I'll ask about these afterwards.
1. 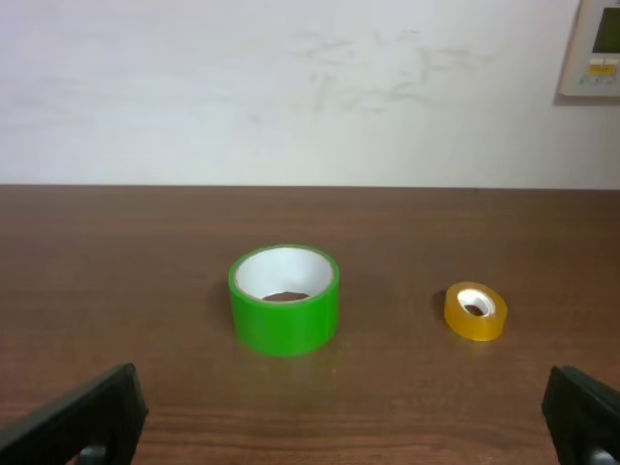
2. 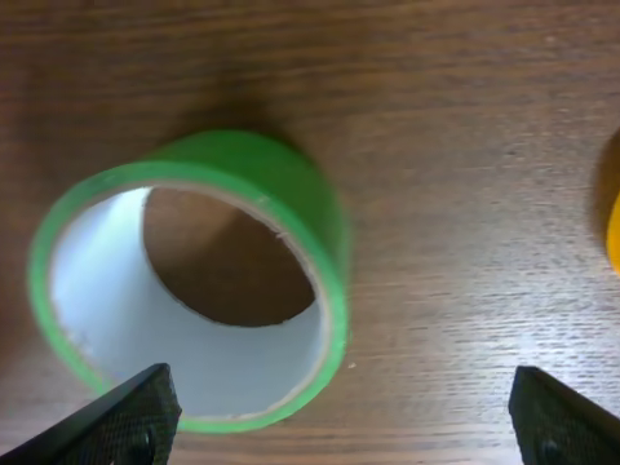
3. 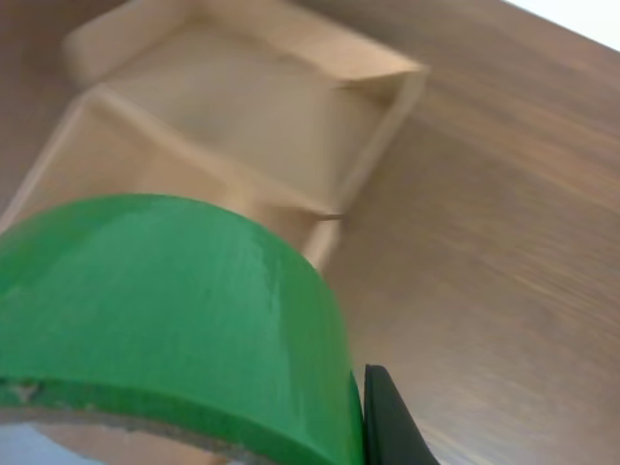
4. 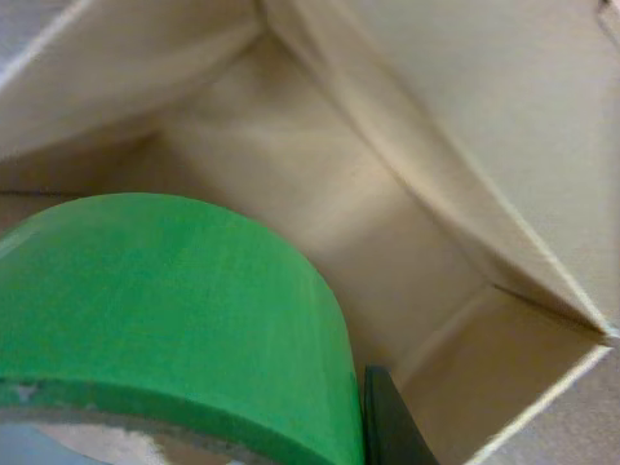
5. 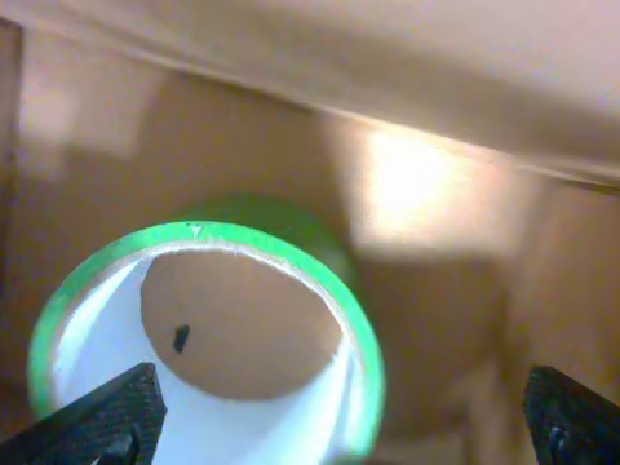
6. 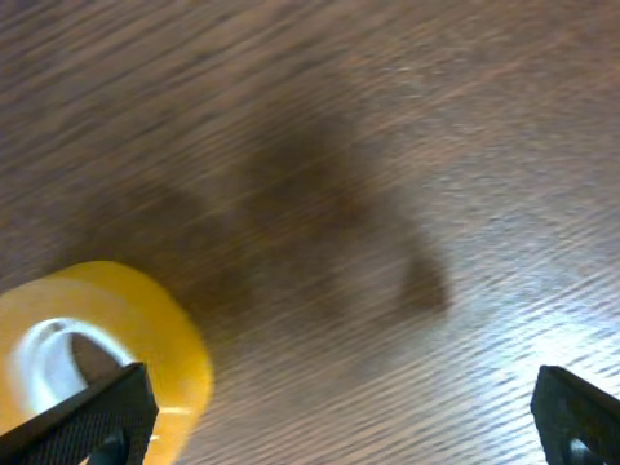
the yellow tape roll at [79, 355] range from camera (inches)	4.9
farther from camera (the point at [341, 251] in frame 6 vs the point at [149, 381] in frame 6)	point at [341, 251] in frame 6
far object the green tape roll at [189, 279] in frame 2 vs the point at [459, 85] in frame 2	green tape roll at [189, 279] in frame 2
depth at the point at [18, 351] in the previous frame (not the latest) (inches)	6.7
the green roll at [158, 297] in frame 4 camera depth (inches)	2.7
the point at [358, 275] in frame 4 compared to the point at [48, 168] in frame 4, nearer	point at [48, 168] in frame 4
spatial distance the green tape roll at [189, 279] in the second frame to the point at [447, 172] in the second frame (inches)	4.4
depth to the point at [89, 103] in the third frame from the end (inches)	6.7
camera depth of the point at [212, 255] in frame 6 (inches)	4.7
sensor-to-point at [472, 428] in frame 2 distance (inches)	7.5
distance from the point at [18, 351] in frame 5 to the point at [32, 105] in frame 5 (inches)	3.6
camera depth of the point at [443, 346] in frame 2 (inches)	6.9
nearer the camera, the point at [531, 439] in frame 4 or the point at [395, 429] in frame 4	point at [395, 429] in frame 4
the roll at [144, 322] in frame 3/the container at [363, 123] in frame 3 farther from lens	container
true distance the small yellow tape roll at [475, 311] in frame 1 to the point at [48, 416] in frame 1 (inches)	14.0
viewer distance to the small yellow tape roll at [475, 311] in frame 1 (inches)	14.5
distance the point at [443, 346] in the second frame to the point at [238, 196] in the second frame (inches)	4.6
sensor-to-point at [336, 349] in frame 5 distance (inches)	6.6
